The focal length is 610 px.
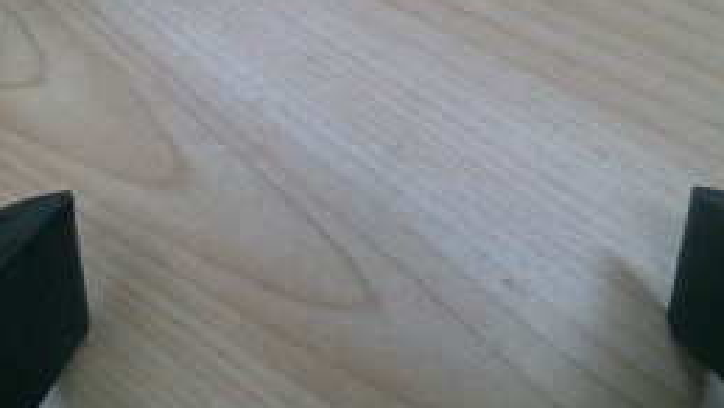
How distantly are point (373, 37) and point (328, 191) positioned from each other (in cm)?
3.5

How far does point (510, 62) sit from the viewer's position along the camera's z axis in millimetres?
119

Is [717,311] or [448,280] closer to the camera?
[717,311]

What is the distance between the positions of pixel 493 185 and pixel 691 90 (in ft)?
0.148

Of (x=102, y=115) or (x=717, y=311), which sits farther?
(x=102, y=115)

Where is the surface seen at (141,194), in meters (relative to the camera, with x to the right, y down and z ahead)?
(-0.039, -0.002, 0.104)

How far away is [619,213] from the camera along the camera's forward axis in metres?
0.108

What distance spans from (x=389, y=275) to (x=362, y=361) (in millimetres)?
15

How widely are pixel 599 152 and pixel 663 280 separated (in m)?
0.024

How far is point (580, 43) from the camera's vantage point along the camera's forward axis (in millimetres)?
122

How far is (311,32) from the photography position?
119 millimetres

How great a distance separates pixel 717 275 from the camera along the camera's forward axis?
0.259 ft

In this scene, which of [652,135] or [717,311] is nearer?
[717,311]

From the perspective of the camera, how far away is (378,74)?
116 millimetres

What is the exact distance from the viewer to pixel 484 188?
0.354ft

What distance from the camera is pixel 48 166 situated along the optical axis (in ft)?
0.343

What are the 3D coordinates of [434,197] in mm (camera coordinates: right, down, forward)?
(12, -1, 107)

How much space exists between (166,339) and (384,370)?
0.034 m

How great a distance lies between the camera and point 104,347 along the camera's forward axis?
0.093m

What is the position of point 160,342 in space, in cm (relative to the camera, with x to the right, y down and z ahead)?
(-3.2, 2.2, 9.4)
